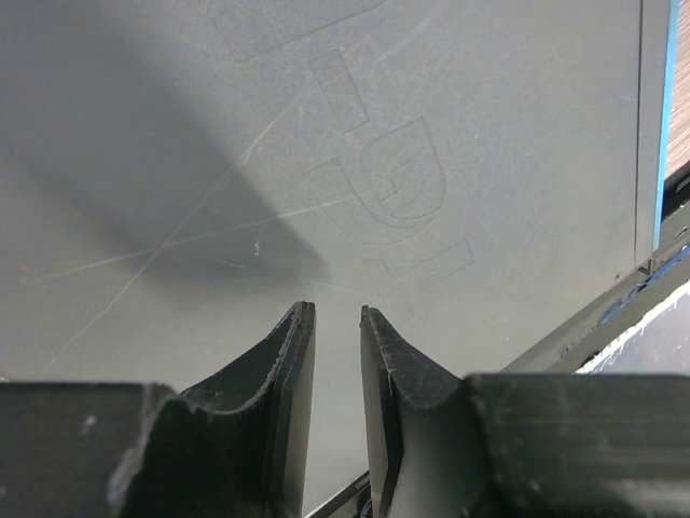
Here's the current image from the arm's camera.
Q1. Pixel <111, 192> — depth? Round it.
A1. 0.12 m

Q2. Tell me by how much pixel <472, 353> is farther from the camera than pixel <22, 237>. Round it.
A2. 0.12 m

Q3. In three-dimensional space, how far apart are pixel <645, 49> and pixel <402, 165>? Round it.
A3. 0.12 m

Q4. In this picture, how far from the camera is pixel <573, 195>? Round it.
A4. 0.21 m

